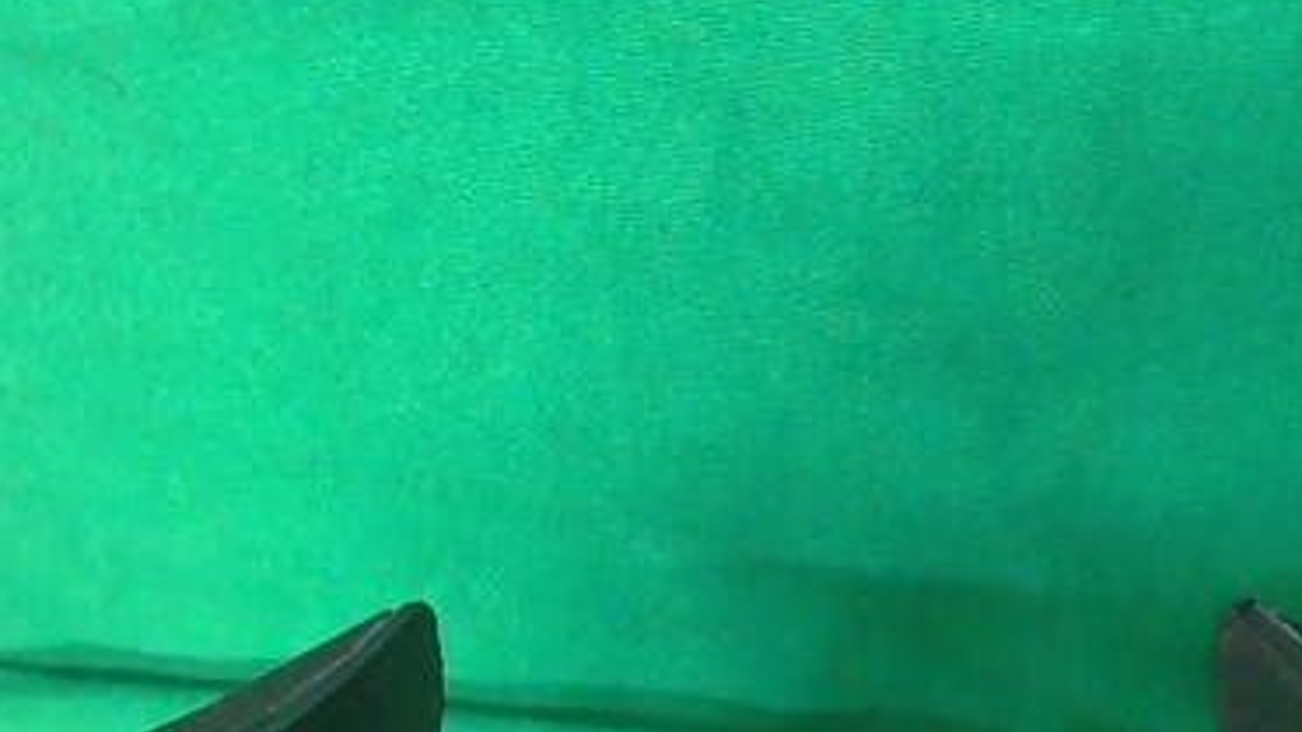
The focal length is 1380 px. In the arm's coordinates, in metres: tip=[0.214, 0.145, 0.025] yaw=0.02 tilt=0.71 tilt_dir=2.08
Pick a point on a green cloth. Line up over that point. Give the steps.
Green cloth: pixel (817, 173)
Going straight down, the gripper lands at: (863, 609)
Offset right in the image ≈ -0.006 m
Offset up in the image ≈ 0.049 m
Image right, in the arm's axes = (cos(yaw), sin(yaw)) = (cos(0.02), sin(0.02)) = (1.000, 0.020)
Image up, in the arm's axes = (-sin(yaw), cos(yaw)) = (-0.020, 1.000)
Move = offset right × image right + offset up × image up = -0.006 × (1.000, 0.020) + 0.049 × (-0.020, 1.000) = (-0.007, 0.049) m
Goal = tip + move = (0.214, 0.145) + (-0.007, 0.049) = (0.207, 0.194) m
Distance to move = √((-0.007)² + 0.049²) = 0.049 m
Lined up before moving (within 0.02 m)? 0.049 ≥ 0.02, so no
